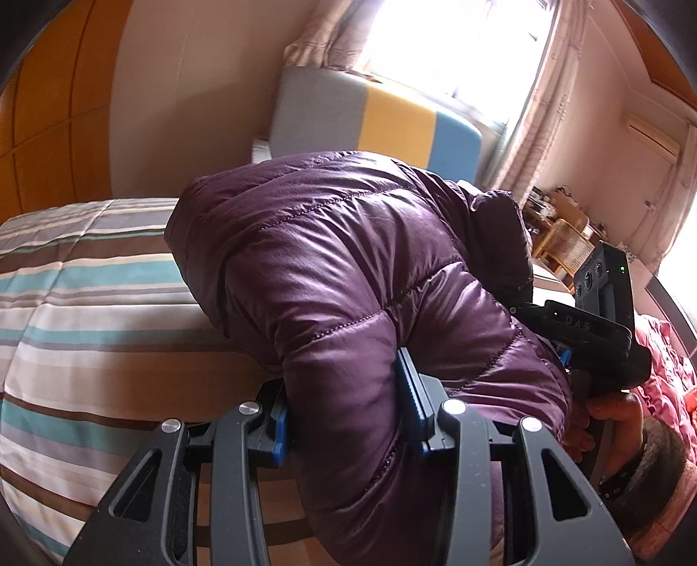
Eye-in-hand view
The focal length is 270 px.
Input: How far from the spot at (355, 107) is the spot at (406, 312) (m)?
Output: I get 1.043 m.
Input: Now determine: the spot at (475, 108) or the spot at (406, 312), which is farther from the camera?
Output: Farther: the spot at (475, 108)
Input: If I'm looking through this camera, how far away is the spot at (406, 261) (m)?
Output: 0.136 m, roughly.
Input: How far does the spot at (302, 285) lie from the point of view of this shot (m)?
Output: 0.097 m from the camera.
